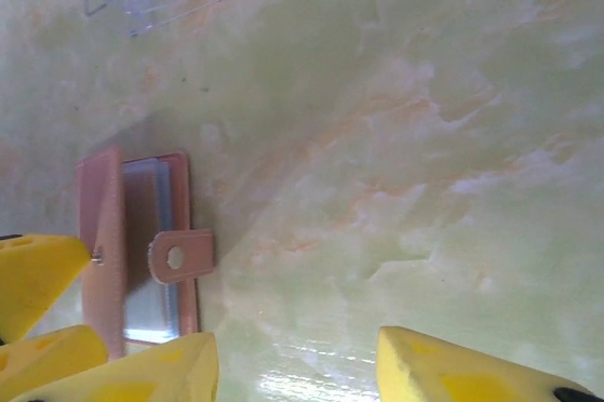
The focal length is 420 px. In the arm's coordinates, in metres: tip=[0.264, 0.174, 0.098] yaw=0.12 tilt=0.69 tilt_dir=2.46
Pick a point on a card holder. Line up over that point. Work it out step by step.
Card holder: at (102, 216)
Where the gripper would land: (404, 281)
Gap right in the image ≈ -0.147 m
Gap up in the image ≈ 0.028 m
Image right, in the arm's axes = (cos(yaw), sin(yaw)) = (cos(0.12), sin(0.12)) = (0.993, 0.120)
Image up, in the arm's axes = (-sin(yaw), cos(yaw)) = (-0.120, 0.993)
Move = gap right × image right + gap up × image up = -0.147 × (0.993, 0.120) + 0.028 × (-0.120, 0.993) = (-0.149, 0.010) m
New position = tip + move = (0.264, 0.174) + (-0.149, 0.010) = (0.115, 0.184) m
Distance to move = √((-0.149)² + 0.010²) = 0.149 m
Already lined up (within 0.02 m)? 0.149 ≥ 0.02, so no
